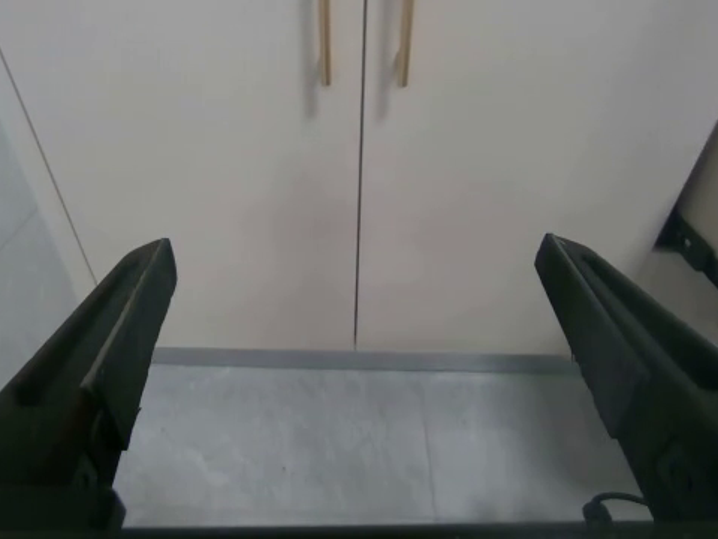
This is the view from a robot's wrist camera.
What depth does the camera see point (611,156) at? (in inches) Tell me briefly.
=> I'd say 24.1 inches.
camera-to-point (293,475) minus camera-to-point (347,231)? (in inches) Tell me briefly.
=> by 4.1 inches
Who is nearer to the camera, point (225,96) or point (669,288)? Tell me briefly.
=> Point (225,96) sits closer.
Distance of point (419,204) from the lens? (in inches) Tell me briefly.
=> Maybe 25.6 inches.
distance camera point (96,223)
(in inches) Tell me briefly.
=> It's 25.8 inches away.
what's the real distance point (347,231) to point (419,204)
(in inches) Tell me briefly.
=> 4.0 inches or so.
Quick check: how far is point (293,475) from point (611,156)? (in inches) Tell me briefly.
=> approx 25.1 inches
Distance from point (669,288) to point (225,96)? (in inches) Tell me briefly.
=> roughly 26.2 inches
